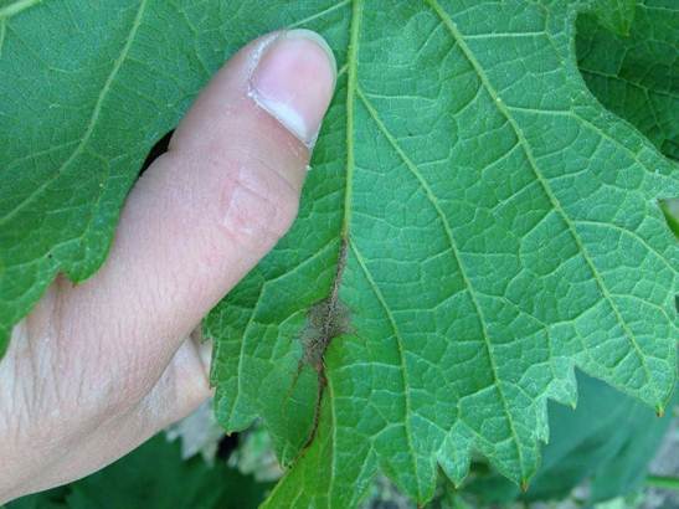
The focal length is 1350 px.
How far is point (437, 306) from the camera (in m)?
0.21
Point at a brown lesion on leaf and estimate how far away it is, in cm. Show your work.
Pixel: (323, 334)
Edge pixels: (303, 448), (343, 237)
Span in pixels = √((343 − 303)² + (448 − 237)²) = 215 px
True span ≈ 3.3 cm
Distance = focal length × true span / span in pixels = 1350 × 3.3 / 215 = 20.7 cm
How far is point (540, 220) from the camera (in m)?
0.21
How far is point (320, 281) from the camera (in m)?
0.21
